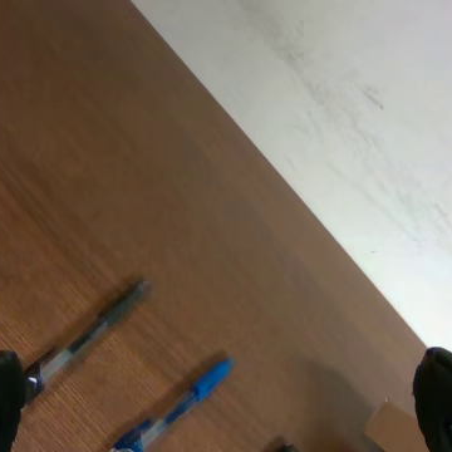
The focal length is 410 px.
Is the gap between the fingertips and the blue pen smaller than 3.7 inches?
No.
